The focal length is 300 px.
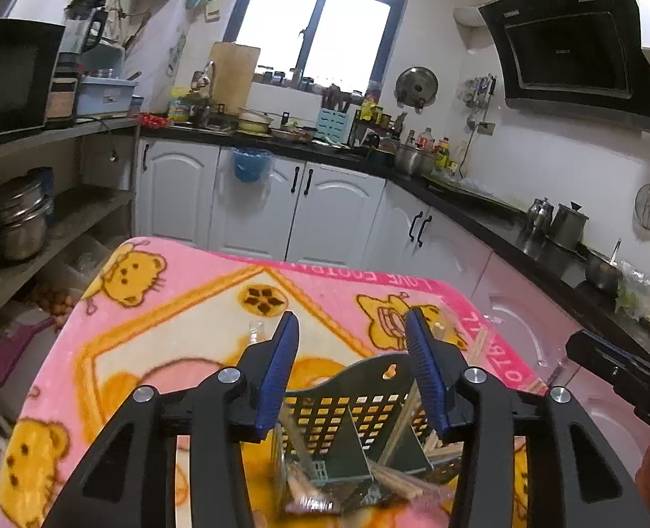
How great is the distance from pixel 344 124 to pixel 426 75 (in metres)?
0.665

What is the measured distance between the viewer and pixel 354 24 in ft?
5.035

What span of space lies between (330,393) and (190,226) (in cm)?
138.0

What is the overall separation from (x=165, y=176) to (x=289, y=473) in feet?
4.660

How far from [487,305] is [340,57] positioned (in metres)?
1.803

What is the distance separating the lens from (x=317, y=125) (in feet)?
5.596

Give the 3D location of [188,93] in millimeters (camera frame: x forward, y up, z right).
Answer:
(1327, 928, -779)

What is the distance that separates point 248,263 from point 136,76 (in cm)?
108.1

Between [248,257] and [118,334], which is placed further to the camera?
[248,257]

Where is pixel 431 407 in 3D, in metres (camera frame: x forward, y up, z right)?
(0.072, -0.040, 0.029)

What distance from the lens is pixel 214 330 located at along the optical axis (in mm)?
409

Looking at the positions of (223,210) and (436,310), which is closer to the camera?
(436,310)

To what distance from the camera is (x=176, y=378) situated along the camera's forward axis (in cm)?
31.3

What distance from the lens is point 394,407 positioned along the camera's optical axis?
0.792 ft

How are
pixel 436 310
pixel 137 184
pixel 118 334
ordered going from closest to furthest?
pixel 118 334
pixel 436 310
pixel 137 184

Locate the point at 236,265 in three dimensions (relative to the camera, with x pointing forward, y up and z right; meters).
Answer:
(0.585, -0.005, -0.181)

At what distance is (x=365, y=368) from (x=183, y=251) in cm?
49.1

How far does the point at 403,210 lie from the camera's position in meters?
1.229

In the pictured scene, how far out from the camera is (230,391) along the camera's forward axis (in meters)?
0.075

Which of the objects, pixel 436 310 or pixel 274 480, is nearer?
pixel 274 480

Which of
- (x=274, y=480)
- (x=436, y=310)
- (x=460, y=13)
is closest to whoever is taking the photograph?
(x=274, y=480)

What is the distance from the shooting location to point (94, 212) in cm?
92.6

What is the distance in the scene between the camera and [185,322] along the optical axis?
406 mm
